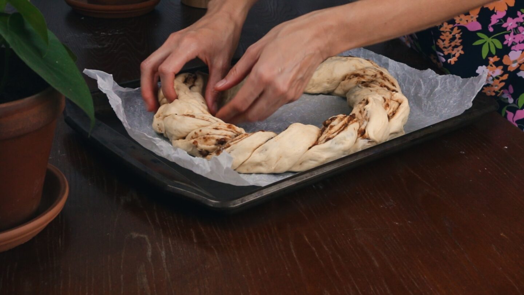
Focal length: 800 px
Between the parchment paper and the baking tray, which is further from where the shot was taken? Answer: the parchment paper
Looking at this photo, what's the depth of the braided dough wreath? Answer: 85.0 centimeters
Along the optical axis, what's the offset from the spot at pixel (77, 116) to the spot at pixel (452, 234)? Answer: -11.9 centimeters
